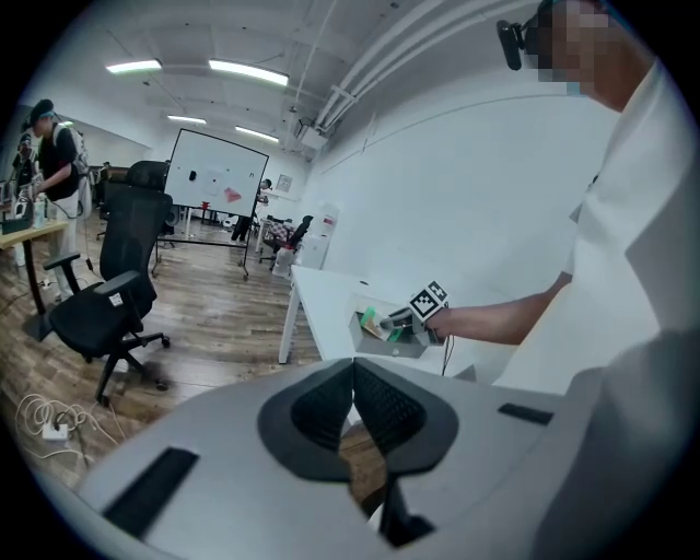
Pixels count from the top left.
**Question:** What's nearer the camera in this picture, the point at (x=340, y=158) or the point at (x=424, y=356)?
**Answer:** Weighing the point at (x=340, y=158) against the point at (x=424, y=356) for camera distance, the nearer is the point at (x=424, y=356).

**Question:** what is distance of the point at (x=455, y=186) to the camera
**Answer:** The point at (x=455, y=186) sits 74.4 cm from the camera.

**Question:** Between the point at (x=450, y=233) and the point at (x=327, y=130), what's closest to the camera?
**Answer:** The nearer to the camera, of the point at (x=450, y=233) and the point at (x=327, y=130), is the point at (x=450, y=233).

